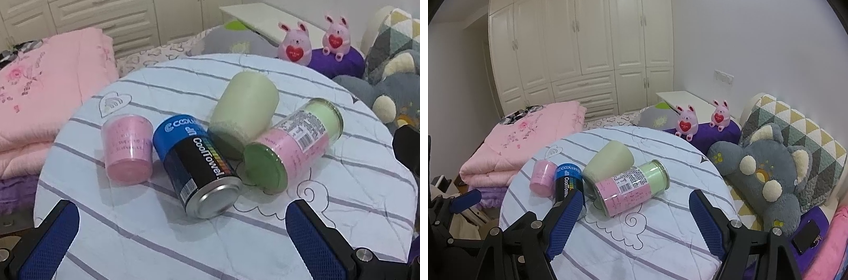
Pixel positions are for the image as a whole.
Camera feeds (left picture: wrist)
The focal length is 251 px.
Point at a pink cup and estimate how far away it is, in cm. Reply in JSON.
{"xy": [127, 151], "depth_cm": 26.3}
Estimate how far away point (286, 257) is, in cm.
20.1
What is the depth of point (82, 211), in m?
0.261
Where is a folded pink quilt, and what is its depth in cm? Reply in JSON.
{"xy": [16, 114], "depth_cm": 69.3}
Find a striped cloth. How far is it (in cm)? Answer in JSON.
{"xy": [227, 269], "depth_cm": 20.1}
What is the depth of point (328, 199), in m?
0.238
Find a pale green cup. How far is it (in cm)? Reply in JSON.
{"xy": [245, 106], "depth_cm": 28.3}
